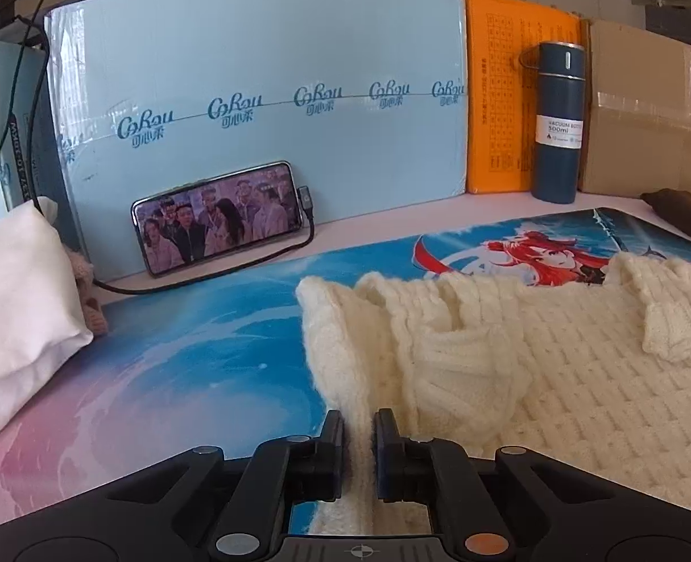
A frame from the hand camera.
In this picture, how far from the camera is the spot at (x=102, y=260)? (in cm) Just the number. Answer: 36
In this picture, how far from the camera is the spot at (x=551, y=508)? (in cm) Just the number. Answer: 6
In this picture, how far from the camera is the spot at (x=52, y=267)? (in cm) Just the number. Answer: 22
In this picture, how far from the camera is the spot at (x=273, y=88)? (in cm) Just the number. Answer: 38
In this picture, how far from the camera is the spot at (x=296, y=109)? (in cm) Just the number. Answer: 40
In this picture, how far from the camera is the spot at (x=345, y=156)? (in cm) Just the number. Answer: 45
